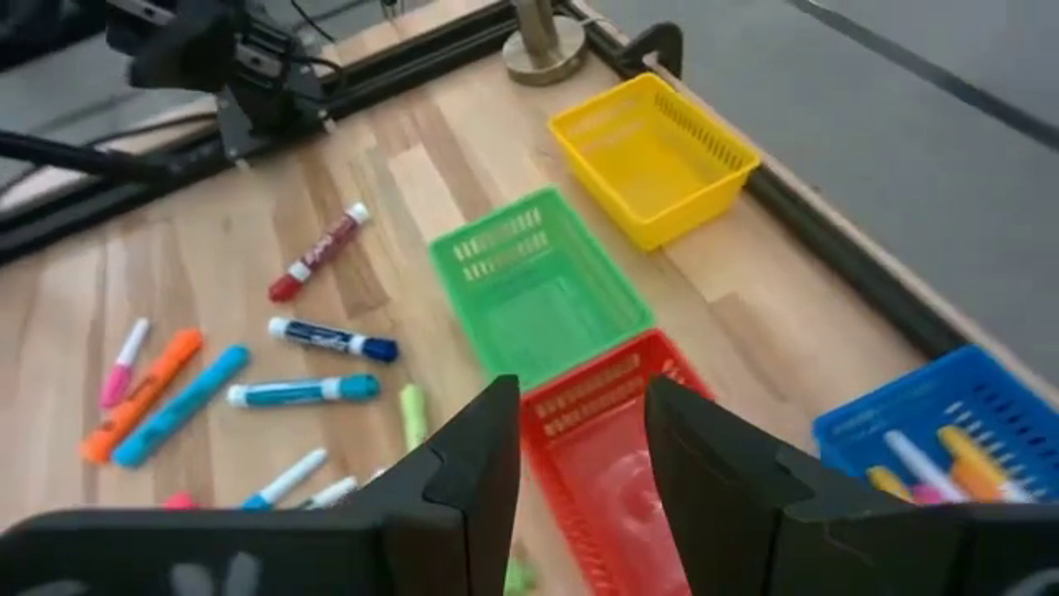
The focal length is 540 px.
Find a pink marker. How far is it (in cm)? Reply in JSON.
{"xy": [119, 378], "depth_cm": 45.3}
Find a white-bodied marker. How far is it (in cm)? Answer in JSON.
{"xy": [288, 480], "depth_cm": 37.7}
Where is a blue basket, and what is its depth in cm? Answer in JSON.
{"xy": [962, 391], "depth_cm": 31.6}
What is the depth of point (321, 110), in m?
0.60
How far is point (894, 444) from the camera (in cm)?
32.3
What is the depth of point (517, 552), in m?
0.33
